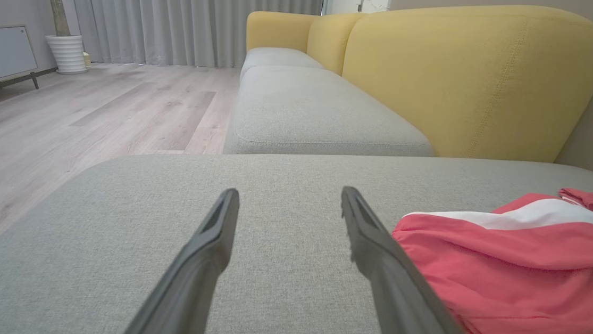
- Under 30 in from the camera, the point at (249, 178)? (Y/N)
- Y.
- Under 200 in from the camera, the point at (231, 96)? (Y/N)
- Y.
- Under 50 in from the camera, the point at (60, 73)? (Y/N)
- N.
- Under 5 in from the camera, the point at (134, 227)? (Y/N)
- N.
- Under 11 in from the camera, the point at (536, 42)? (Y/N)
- N.
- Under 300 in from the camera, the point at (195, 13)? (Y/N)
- Y.
